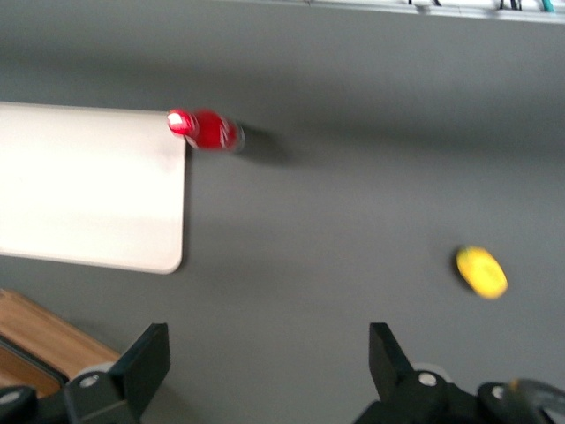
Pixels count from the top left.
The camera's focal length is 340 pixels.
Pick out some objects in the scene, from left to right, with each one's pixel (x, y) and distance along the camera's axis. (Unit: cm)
white rectangular board: [84, 185]; 59.2 cm
red bottle: [204, 129]; 41.3 cm
yellow oval object: [477, 266]; 50.6 cm

